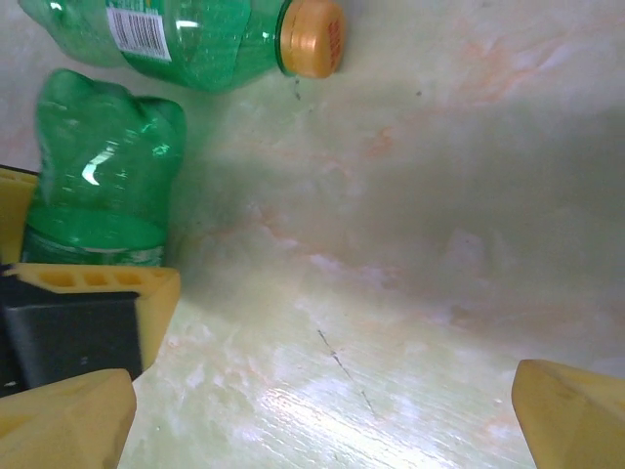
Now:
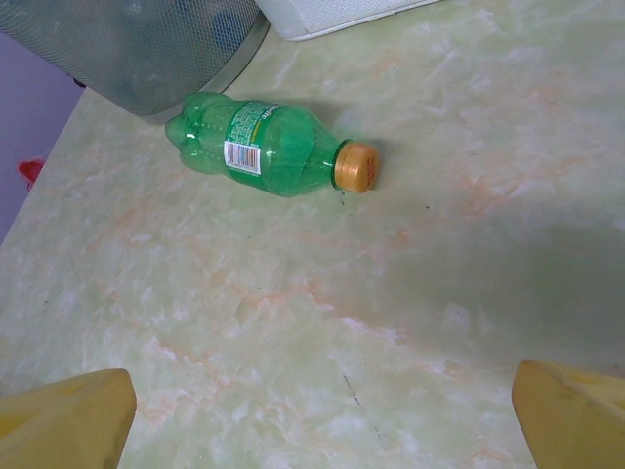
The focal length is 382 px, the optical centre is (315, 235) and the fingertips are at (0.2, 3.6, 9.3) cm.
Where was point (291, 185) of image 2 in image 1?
[221, 75]
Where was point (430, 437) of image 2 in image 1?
[433, 401]
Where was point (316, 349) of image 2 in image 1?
[281, 298]
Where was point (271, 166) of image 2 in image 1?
[186, 46]
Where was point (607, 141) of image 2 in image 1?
out of view
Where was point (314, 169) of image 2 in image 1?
[254, 47]
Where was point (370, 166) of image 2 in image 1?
[333, 35]
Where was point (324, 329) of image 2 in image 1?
[288, 272]
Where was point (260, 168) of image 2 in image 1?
[168, 50]
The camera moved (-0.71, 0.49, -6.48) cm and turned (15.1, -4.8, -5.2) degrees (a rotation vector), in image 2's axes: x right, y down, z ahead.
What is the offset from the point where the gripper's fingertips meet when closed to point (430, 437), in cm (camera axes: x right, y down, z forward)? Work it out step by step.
Match in image 1: (433, 401)
Lens distortion: small
Corrected for the turn = (433, 401) rotated by (-15.1, 4.8, 5.2) degrees = (470, 563)
Shift in y = 563 - 437 = 126 px
Pixels from centre = 563 - 235 = 328 px
Depth = (focal length × move down - pixels from centre × move ahead) / shift = (382 × 0.49 - 328 × (-6.48)) / 126 = (187.18 - (-2125.44)) / 126 = 2312.62 / 126 = 18.4 cm
Right of the camera ≈ 5.6 cm
Down from the camera ≈ 9.9 cm
From the fingertips = (right, down, depth) - fingertips = (5.6, 9.9, 18.4) - (0.2, 3.6, 9.3) = (5.4, 6.3, 9.1) cm
Between the fingers? no
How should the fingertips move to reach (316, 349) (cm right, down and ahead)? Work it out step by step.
Match in image 1: (281, 298)
Lens distortion: small
Corrected for the turn = (281, 298) rotated by (-15.1, 4.8, 5.2) degrees = (301, 406)
Shift in y = 406 - 349 = 57 px
Pixels from centre = 406 - 235 = 171 px
Depth = (focal length × move down - pixels from centre × move ahead) / shift = (382 × 0.49 - 171 × (-6.48)) / 57 = (187.18 - (-1108.08)) / 57 = 1295.26 / 57 = 22.7 cm
Right of the camera = (x - centre x) × depth / focal length = (316 - 315) × 22.7 / 382 = 0.1 cm
Down from the camera = (y - centre y) × depth / focal length = (349 - 235) × 22.7 / 382 = 6.8 cm
From the fingertips = (right, down, depth) - fingertips = (0.1, 6.8, 22.7) - (0.2, 3.6, 9.3) = (-0.1, 3.2, 13.4) cm
Between the fingers? no
